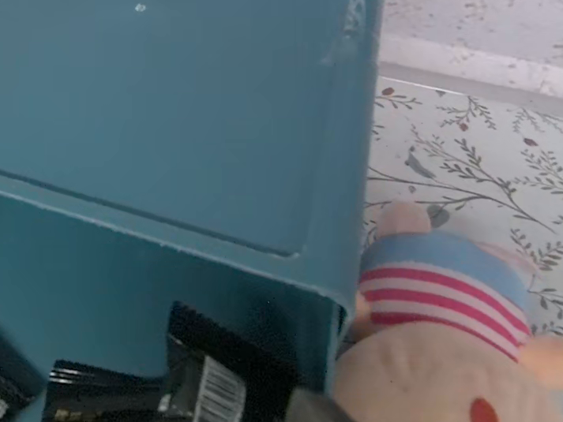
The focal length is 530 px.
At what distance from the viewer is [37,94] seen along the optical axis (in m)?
0.19

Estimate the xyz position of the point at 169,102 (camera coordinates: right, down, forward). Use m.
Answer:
(-0.040, -0.037, 0.193)

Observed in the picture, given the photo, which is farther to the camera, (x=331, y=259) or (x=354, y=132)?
(x=354, y=132)

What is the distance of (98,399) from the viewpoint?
0.19 metres

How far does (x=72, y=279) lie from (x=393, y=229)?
214 mm

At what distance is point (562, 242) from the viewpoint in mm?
456

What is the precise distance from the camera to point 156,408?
184 millimetres

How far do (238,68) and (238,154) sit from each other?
40 mm

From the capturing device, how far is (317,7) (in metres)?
0.23

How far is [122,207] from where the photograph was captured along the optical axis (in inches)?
6.46

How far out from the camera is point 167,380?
0.18 meters

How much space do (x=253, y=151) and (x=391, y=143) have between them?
324mm

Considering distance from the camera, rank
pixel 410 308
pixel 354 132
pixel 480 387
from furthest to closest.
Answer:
pixel 410 308, pixel 480 387, pixel 354 132

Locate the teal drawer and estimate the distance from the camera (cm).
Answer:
[125, 56], 20.6 cm

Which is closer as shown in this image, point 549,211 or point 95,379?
point 95,379

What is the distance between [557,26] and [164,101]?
17.06 inches

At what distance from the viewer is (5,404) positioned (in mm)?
182

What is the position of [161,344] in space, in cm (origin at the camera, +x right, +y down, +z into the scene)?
(-4.6, 4.8, 21.0)
